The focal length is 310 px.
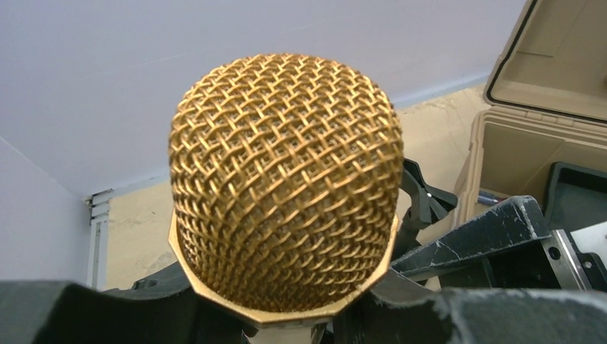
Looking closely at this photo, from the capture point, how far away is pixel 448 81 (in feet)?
2.468

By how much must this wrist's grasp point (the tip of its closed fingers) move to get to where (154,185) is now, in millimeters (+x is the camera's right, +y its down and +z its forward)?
(-314, -2, 493)

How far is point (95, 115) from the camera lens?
521 millimetres

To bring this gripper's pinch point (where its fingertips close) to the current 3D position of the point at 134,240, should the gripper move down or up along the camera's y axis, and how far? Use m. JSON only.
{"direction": "down", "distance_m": 0.098}

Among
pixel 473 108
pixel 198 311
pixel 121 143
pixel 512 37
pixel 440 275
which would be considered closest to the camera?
pixel 198 311

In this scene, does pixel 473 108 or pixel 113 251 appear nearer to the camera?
pixel 113 251

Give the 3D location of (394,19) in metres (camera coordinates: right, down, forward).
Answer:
(0.162, -0.291, 0.574)

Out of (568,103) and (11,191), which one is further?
(11,191)

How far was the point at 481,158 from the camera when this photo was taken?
42.1cm

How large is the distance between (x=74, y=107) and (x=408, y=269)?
57.1 centimetres

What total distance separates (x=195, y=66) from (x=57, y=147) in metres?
0.290

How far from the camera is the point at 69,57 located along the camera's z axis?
1.453ft

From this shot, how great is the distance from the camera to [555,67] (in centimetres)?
42.1

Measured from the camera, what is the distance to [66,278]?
1.714 ft

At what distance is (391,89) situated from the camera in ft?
2.338

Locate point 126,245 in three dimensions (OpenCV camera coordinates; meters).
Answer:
(-0.337, 0.131, 0.564)

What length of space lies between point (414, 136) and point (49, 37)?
644 mm

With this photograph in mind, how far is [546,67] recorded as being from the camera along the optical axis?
426 millimetres

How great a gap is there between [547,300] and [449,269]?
0.493ft

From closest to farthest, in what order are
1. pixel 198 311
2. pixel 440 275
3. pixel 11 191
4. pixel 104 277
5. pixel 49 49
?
pixel 198 311, pixel 440 275, pixel 49 49, pixel 11 191, pixel 104 277

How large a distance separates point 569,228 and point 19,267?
824 millimetres

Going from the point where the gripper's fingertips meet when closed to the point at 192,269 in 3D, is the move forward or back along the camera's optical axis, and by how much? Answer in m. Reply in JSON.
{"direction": "back", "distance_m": 0.080}

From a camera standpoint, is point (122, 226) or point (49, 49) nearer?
point (49, 49)

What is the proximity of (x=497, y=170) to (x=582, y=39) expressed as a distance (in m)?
0.211

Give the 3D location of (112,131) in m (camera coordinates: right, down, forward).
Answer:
(-0.357, -0.079, 0.555)

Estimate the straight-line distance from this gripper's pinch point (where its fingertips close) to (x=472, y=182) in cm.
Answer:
33.1

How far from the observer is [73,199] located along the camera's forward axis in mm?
619
